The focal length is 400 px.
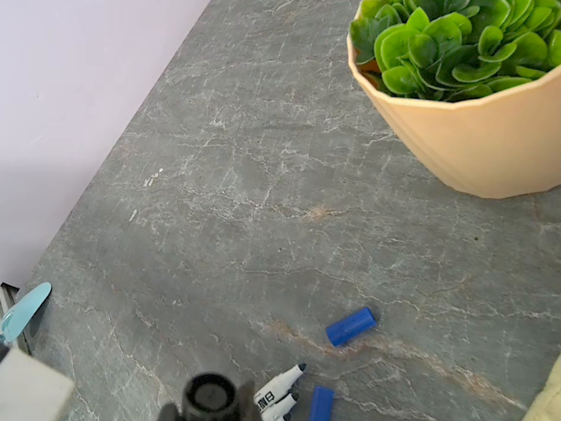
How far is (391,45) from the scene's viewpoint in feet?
0.774

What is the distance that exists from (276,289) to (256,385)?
7.5 cm

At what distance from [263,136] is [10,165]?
41.6 centimetres

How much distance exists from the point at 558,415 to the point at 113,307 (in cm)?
40.1

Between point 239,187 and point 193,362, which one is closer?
point 193,362

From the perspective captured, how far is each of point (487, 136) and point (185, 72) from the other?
48.3 centimetres

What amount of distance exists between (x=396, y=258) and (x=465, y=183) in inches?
2.68

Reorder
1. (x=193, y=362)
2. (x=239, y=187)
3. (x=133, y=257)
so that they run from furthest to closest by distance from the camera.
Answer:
(x=133, y=257) > (x=239, y=187) > (x=193, y=362)

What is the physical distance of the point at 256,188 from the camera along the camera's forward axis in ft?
1.370

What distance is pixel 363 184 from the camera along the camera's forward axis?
0.359 metres

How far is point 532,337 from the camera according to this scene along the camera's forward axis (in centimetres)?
26.1

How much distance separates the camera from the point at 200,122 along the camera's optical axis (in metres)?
0.523

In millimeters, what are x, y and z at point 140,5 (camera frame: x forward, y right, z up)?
(612, -230, 315)

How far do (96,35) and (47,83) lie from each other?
0.105 meters

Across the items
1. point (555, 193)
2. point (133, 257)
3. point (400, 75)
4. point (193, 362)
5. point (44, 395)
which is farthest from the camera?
point (133, 257)

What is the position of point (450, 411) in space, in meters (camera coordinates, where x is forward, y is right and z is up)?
(0.263, 0.096, -0.111)

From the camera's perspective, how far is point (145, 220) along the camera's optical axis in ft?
1.616

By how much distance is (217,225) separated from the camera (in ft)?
1.388

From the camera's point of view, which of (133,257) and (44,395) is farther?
(133,257)

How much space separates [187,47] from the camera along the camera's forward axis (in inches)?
24.91

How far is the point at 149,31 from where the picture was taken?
0.635m

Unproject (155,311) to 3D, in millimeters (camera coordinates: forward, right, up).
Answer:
(414, -137, -102)

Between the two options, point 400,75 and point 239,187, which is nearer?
point 400,75
